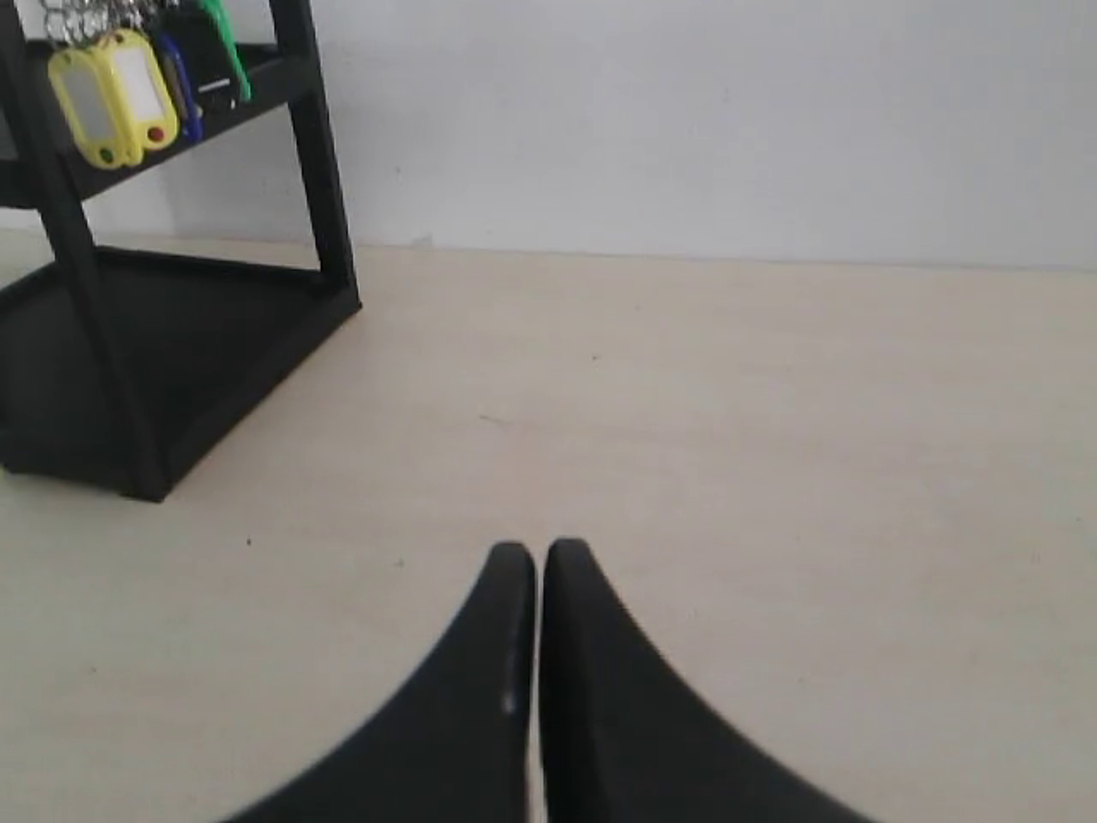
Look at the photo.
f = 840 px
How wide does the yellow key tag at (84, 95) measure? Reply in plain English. Something like 2.0 centimeters.
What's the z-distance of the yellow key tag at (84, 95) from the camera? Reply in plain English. That's 34.5 centimeters.
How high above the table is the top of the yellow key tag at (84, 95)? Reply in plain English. Its top is 21.2 centimeters up.
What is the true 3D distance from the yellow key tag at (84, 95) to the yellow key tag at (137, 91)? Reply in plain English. Estimated: 2.0 centimeters.
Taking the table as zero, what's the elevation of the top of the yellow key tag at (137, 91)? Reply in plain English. It reaches 21.6 centimeters.
